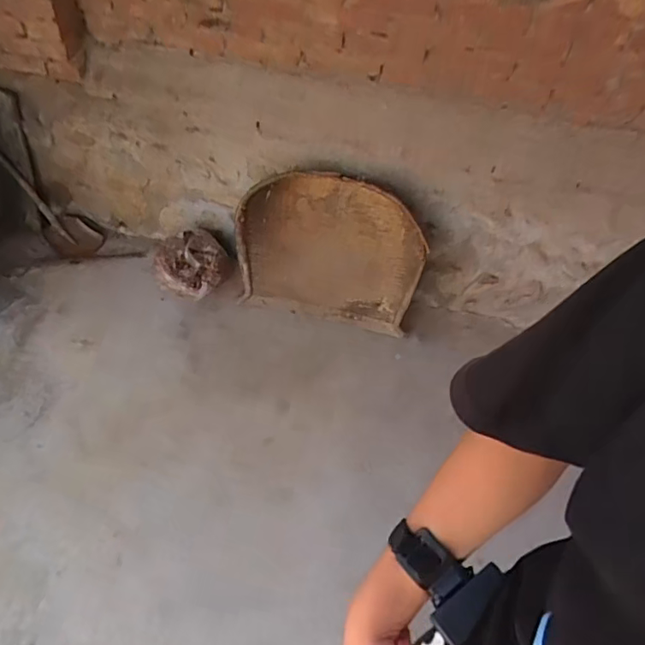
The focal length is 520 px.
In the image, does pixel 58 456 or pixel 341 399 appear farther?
pixel 341 399

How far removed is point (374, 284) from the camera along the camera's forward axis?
1.773 meters

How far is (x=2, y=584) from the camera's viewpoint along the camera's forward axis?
121.2 cm

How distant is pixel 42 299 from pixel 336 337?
97.4 cm

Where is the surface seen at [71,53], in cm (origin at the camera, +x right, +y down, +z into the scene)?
(-75.4, -80.8, 156.9)

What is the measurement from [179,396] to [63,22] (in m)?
1.140

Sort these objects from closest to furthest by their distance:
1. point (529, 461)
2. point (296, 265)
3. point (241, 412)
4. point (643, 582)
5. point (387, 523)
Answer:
point (643, 582), point (529, 461), point (387, 523), point (241, 412), point (296, 265)

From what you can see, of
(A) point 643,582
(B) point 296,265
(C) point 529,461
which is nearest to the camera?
(A) point 643,582

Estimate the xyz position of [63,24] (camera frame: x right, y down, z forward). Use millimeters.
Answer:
(-752, -866, 1519)

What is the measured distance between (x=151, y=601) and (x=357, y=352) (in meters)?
0.899

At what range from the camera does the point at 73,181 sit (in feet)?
5.931

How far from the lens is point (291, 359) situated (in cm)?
170.0

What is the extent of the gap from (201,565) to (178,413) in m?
0.441

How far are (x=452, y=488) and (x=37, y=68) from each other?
1.750 meters

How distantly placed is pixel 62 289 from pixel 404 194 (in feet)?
3.820

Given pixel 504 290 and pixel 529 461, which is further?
pixel 504 290

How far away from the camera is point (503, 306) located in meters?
1.813

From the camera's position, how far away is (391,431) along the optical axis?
5.218 feet

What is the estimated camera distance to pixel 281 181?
1574 millimetres

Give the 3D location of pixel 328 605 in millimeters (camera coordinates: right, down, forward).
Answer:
(16, 692, 1280)

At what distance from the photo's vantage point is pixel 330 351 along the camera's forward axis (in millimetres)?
1712

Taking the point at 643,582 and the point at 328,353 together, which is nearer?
the point at 643,582

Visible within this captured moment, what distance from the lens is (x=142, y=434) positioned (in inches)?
56.77
